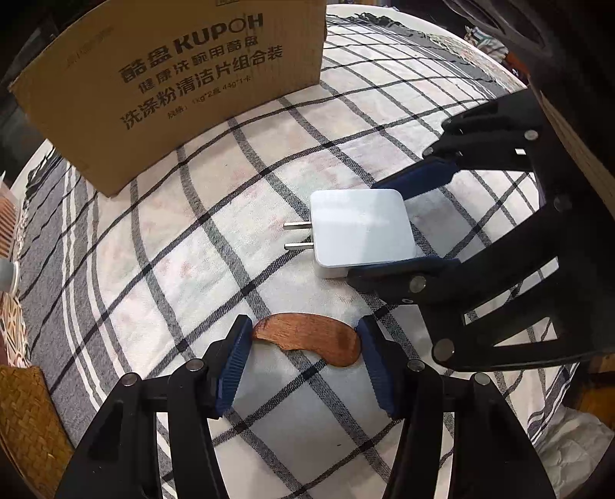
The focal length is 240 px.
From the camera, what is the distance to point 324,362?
0.389 ft

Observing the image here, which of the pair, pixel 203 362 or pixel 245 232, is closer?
pixel 203 362

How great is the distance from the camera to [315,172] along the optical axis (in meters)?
0.155

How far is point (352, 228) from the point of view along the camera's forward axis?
0.118m

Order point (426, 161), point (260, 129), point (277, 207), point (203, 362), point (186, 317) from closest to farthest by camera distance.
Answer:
point (203, 362)
point (426, 161)
point (186, 317)
point (277, 207)
point (260, 129)

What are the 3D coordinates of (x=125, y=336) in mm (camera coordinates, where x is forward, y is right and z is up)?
(119, -120, -50)

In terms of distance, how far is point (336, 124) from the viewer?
172 mm

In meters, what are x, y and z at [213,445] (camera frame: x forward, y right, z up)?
(0.101, -0.054, -0.109)

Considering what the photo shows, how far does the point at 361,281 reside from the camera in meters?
0.113

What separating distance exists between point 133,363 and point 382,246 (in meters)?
0.168

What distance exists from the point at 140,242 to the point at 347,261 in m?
0.141

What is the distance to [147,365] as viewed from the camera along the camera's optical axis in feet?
0.374

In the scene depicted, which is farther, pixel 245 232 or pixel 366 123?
pixel 366 123

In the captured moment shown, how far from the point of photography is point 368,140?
0.167m

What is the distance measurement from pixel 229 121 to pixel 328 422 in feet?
0.773

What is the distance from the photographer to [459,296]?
0.213 ft

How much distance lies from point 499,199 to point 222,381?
0.795 ft

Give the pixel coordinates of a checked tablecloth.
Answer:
(191,250)
